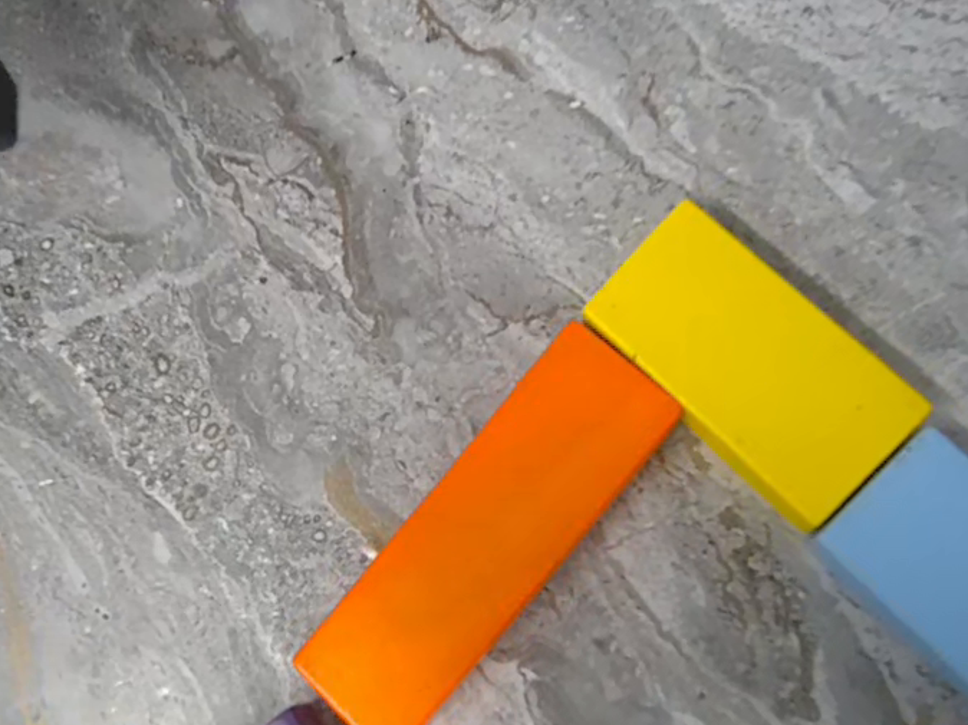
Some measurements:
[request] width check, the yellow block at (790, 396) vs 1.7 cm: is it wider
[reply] yes
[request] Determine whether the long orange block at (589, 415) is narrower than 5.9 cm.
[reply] yes
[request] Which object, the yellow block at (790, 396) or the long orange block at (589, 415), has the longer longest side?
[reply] the long orange block
